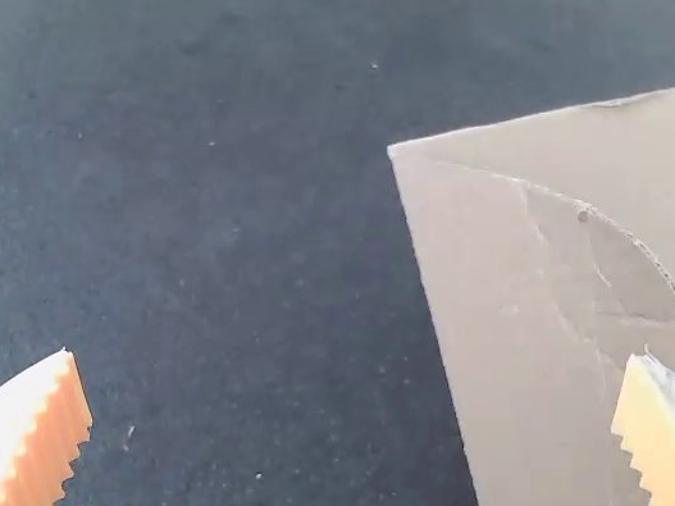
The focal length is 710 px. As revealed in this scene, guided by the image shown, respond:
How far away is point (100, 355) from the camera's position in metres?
0.28

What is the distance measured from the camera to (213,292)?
30.6 centimetres

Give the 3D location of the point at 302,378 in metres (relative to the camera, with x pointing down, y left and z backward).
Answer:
(0.052, 0.015, -0.291)

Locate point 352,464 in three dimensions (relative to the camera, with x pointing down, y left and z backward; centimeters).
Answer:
(8.5, -0.6, -27.5)

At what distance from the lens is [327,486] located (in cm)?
26.9

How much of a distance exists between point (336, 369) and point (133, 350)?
0.09 meters

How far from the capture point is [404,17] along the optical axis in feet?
1.36

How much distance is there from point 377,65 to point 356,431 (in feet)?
0.69

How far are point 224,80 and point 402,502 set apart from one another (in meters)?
0.24

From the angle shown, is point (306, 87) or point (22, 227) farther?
point (306, 87)

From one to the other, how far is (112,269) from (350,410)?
0.12m

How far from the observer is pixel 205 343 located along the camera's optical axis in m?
0.29

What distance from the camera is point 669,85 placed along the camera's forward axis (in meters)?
0.42

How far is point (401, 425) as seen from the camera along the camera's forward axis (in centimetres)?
28.6

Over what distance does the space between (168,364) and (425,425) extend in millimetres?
111

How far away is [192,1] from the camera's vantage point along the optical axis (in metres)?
0.40

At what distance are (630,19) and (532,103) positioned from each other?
0.483ft

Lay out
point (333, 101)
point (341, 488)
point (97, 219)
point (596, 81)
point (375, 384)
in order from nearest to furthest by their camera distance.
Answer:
point (341, 488) → point (375, 384) → point (97, 219) → point (333, 101) → point (596, 81)

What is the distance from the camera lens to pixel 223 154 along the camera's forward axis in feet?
1.13

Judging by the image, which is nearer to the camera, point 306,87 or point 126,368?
point 126,368

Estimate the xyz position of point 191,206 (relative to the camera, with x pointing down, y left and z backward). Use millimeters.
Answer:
(-22, 69, -327)

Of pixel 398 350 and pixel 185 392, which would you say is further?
pixel 398 350

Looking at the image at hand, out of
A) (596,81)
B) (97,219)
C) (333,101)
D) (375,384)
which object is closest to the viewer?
(375,384)
